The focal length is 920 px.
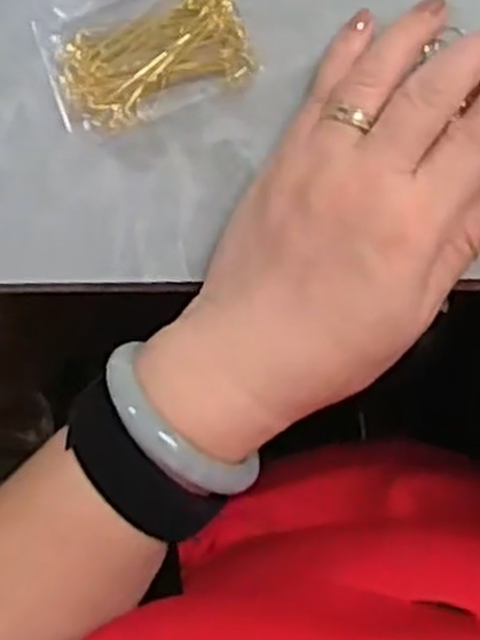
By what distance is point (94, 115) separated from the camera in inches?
13.66

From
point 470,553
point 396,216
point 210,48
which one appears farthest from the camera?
point 470,553

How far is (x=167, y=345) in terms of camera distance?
32.7 cm

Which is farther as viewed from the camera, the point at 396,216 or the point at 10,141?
the point at 10,141

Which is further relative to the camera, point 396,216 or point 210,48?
point 210,48

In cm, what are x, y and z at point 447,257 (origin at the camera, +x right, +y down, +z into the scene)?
(7.1, -2.2, 31.8)

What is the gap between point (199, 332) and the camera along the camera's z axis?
32.2cm

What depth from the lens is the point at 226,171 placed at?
34.9 cm

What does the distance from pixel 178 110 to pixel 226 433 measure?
0.125m

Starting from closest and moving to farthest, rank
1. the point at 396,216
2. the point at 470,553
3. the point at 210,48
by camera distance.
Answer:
the point at 396,216 → the point at 210,48 → the point at 470,553

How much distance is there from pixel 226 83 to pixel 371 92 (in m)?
0.061

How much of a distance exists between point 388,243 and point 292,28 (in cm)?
9.8

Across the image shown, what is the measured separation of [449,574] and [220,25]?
236 millimetres

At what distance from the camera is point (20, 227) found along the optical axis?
0.360m

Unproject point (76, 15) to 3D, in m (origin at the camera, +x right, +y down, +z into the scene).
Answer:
(-0.064, -0.119, 0.347)

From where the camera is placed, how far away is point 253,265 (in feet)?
1.045

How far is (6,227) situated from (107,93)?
6.8cm

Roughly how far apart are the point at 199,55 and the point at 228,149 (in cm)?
3.8

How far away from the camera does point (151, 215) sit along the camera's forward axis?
0.353 m

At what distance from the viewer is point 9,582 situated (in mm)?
330

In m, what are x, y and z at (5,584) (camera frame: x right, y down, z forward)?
(-0.083, 0.093, 0.331)

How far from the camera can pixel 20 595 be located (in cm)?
32.8

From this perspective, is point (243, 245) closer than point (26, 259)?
Yes
